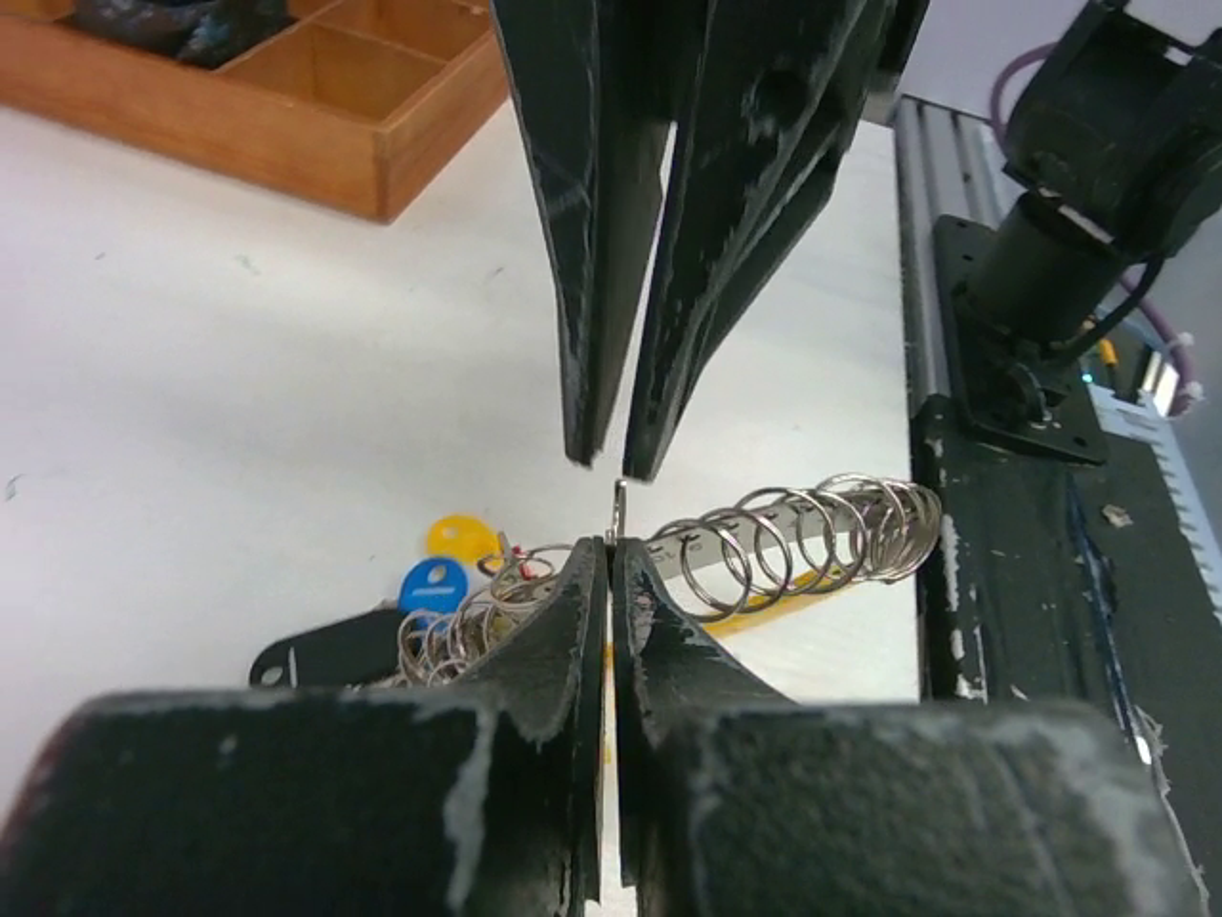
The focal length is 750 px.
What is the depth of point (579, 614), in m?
0.10
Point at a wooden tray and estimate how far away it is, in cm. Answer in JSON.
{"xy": [367, 86], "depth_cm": 41.0}
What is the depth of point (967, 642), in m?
0.27
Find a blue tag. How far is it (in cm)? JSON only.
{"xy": [434, 583], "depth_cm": 23.5}
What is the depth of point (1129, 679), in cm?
26.5
